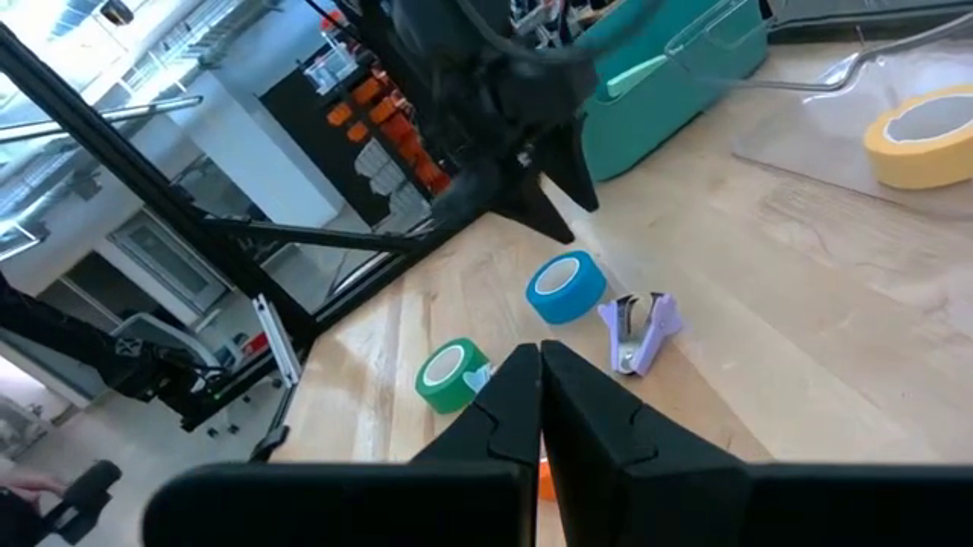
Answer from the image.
**What is the position of the purple staple remover expressed in the camera frame? Axes: x right, y down, z forward. Answer in cm.**
[9.1, 4.1, 30.7]

